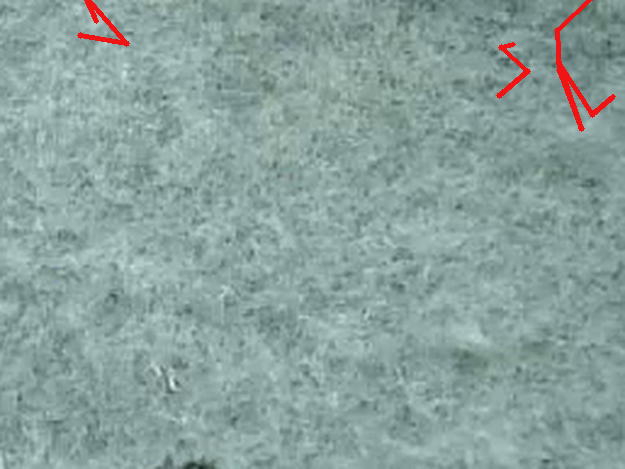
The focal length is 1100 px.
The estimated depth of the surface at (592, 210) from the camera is 17 cm.
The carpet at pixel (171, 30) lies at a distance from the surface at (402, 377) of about 7 cm.
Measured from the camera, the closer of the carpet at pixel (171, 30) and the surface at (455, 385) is the surface at (455, 385).
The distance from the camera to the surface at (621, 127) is 18 cm.
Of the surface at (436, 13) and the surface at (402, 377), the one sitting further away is the surface at (436, 13).
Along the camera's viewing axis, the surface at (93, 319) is 17 cm out.
